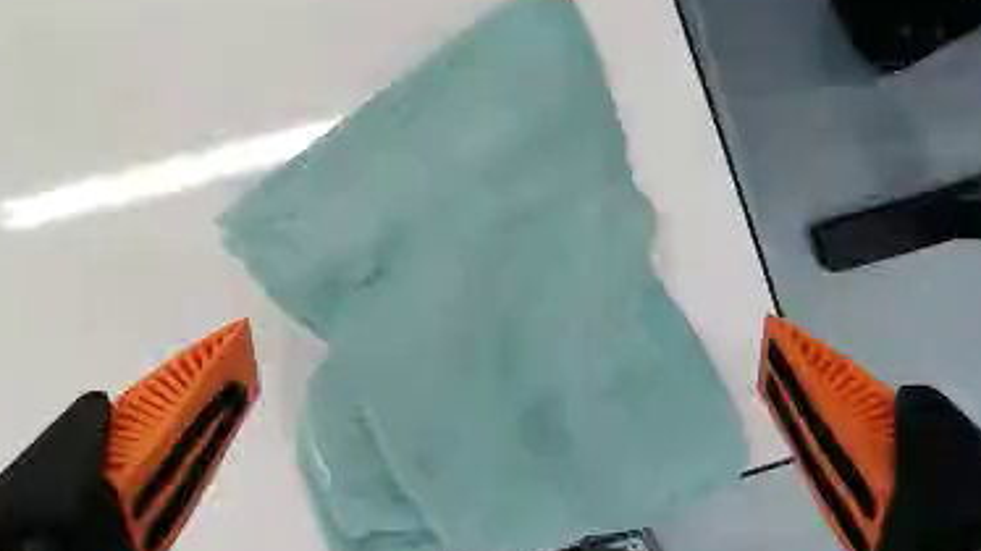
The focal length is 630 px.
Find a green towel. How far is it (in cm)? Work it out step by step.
Position in the image: (518, 400)
Edge pixels: (382, 92), (558, 544)
Apparent size = √((558 − 382)² + (544 − 92)²) = 485 px
True size ≈ 21.5 cm
Depth = focal length × true size / apparent size = 630 × 21.5 / 485 = 27.9 cm
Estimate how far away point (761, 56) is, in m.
1.098
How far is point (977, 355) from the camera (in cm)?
105.0
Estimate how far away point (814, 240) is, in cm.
107.3
